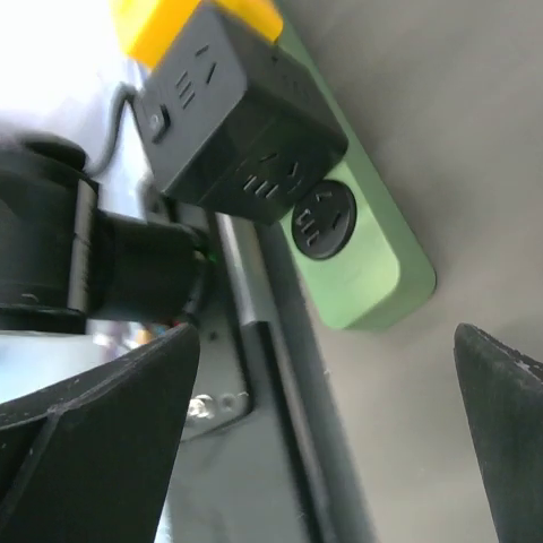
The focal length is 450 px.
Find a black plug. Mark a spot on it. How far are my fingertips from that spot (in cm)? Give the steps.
Where the fingertips would meet: at (325, 335), depth ≈ 14.9 cm
Black plug: at (240, 130), depth ≈ 16.0 cm
Ahead = object depth − fingertip depth = 16.0 − 14.9 = 1.1 cm
Right of the fingertips ≈ -3.1 cm
Down from the fingertips ≈ -7.3 cm
Distance = √(ahead² + right² + down²) = √(1.1² + (-3.1)² + (-7.3)²) = 8.0 cm
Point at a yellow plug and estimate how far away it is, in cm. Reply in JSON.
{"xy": [147, 23], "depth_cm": 20.7}
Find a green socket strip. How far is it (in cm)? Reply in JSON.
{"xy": [378, 279], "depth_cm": 17.8}
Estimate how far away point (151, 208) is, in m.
0.34
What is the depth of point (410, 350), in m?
0.20
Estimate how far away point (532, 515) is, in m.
0.09
